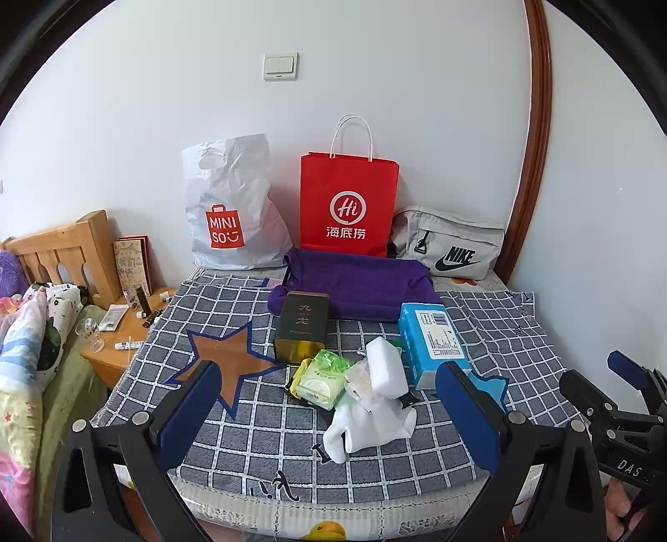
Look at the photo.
Question: Of the checked cloth and the purple cloth tray, which lies nearer to the camera? Return JSON.
Answer: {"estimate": "checked cloth"}

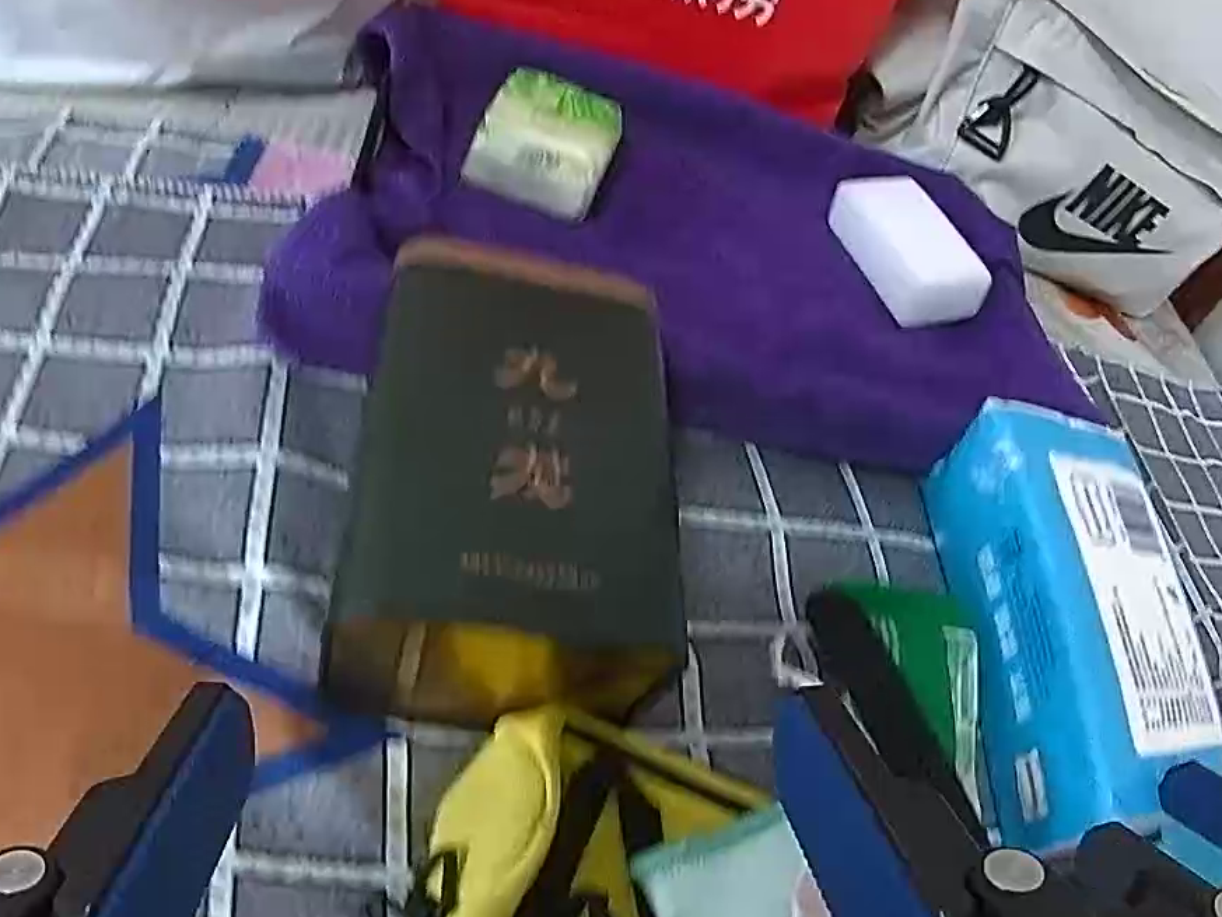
Question: Of the grey Nike bag and the blue tissue pack, which lies nearer to the camera? Return JSON.
Answer: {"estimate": "blue tissue pack"}

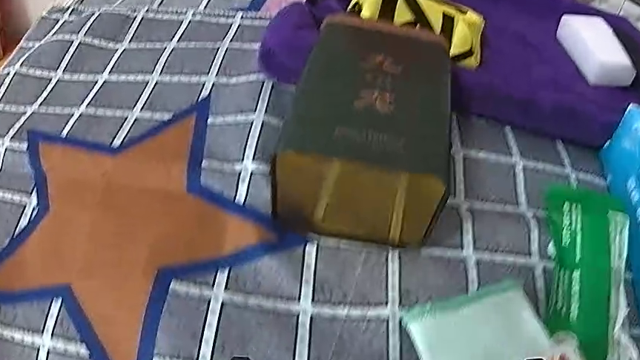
Question: Of the dark green tin and the purple towel, which lies nearer to the camera? Return JSON.
Answer: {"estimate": "dark green tin"}

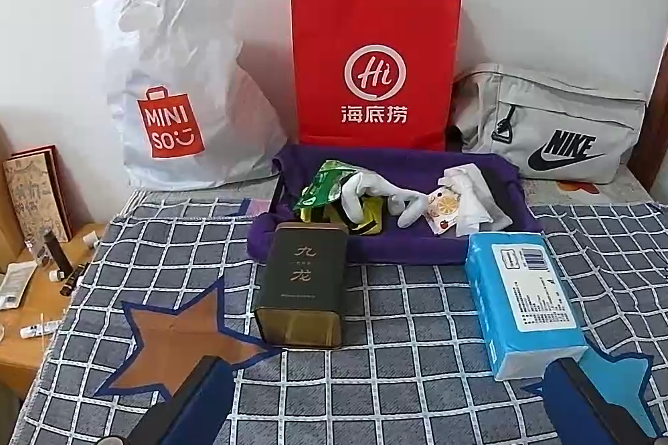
Question: Of the dark tin and the red paper bag at column 375, row 65, which lies nearer to the camera? Return JSON.
Answer: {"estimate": "dark tin"}

